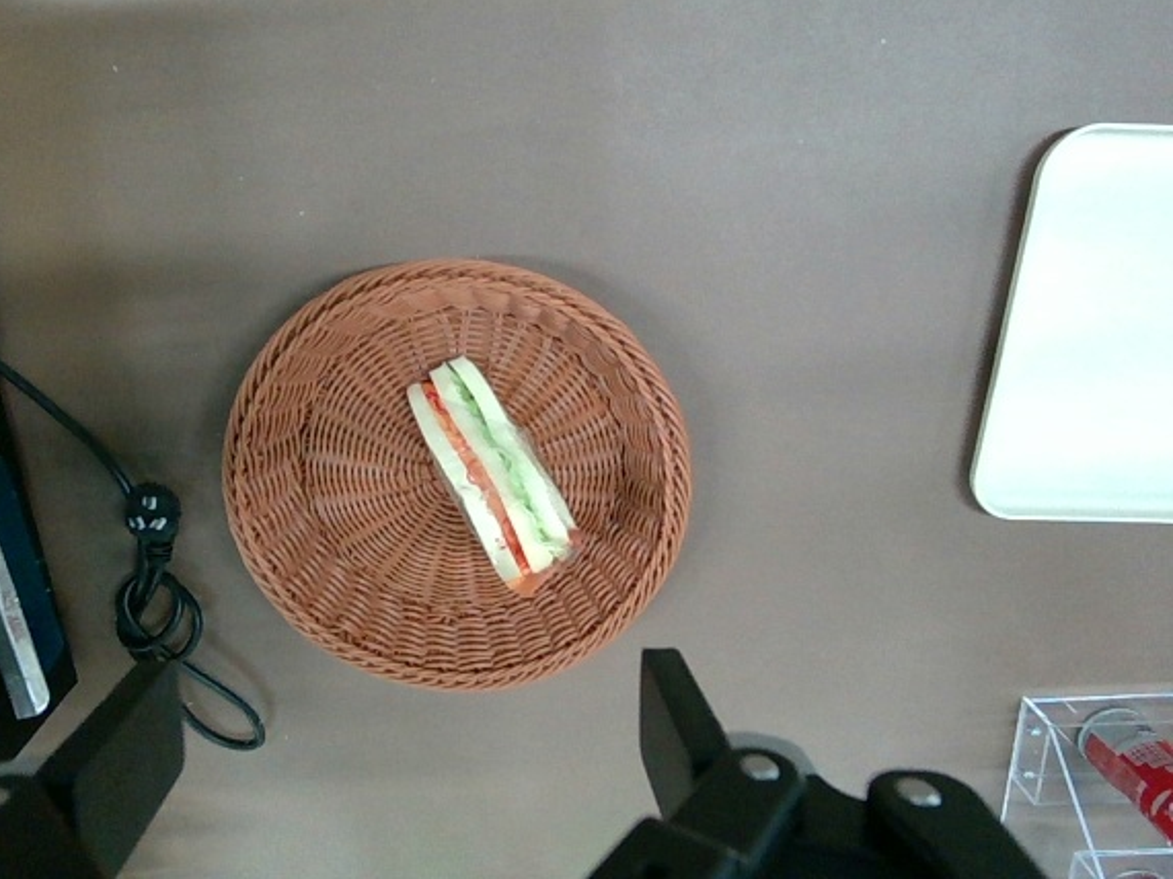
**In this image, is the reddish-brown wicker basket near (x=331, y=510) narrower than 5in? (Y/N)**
N.

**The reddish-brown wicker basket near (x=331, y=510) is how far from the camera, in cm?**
The depth is 54.7cm.

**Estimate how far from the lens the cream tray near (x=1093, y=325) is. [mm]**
About 526mm from the camera.

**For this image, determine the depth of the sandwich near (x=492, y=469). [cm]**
Estimated at 45.9cm.

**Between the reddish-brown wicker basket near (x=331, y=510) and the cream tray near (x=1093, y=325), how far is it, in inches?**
Around 20.7in.

